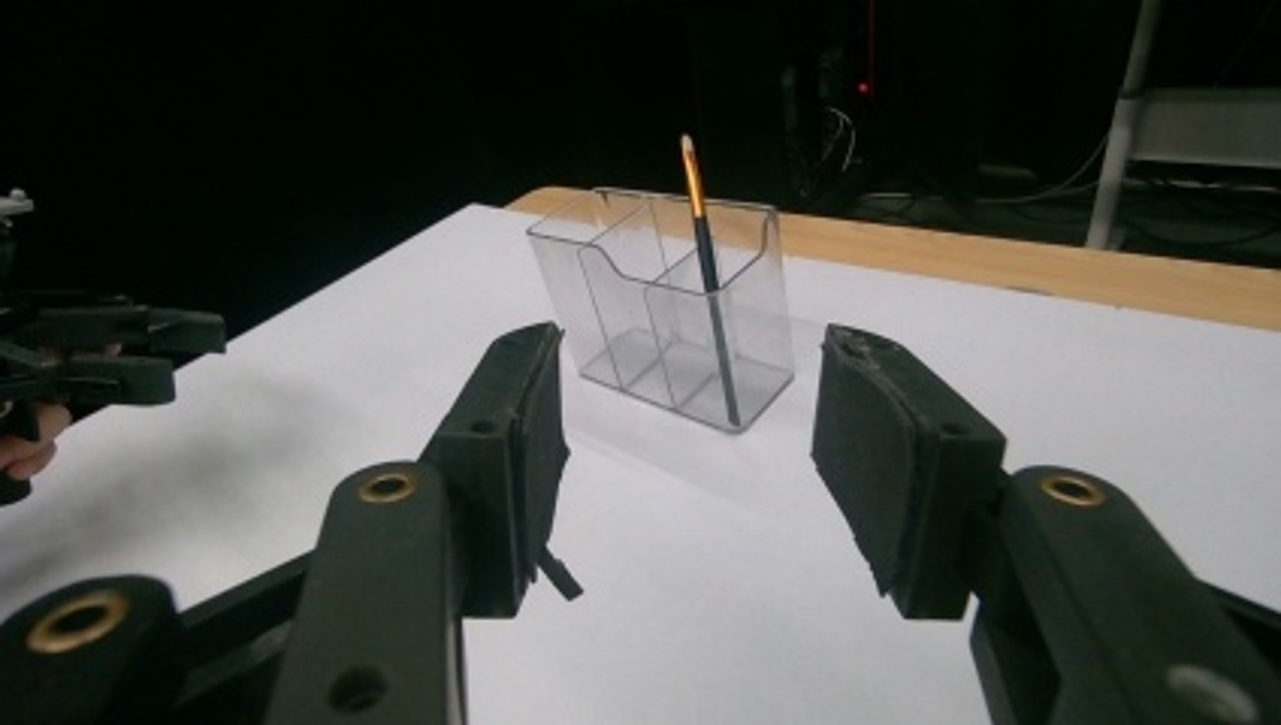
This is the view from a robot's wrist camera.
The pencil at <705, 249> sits 33.3 cm from the camera.
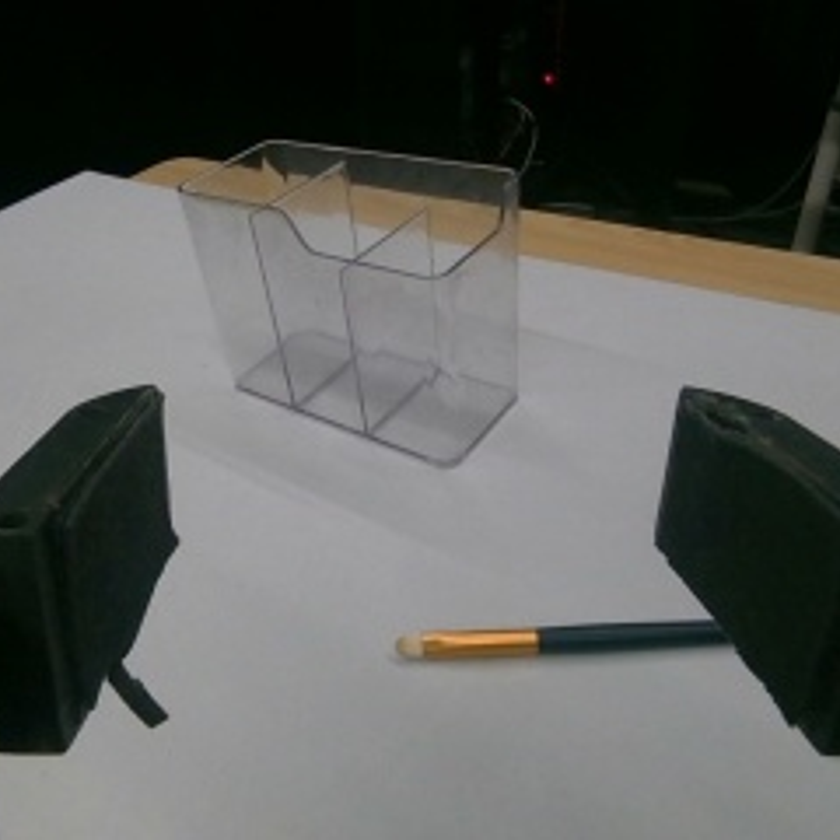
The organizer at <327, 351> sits 30.9 cm from the camera.
